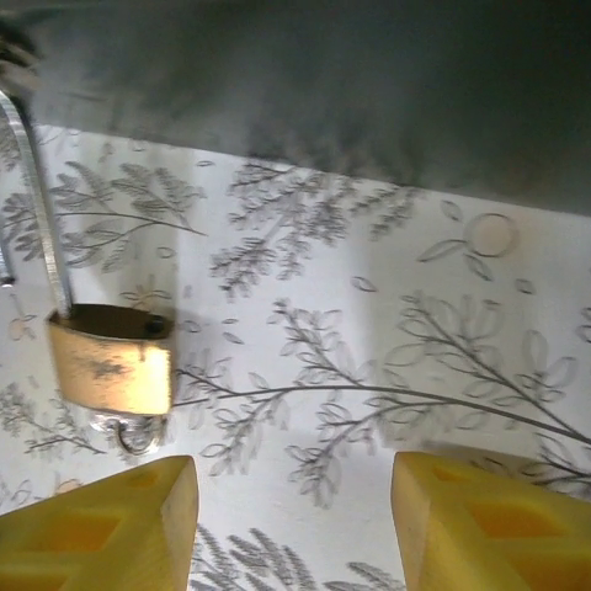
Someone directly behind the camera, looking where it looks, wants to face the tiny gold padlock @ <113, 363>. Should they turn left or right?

left

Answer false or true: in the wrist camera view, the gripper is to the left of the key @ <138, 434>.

false

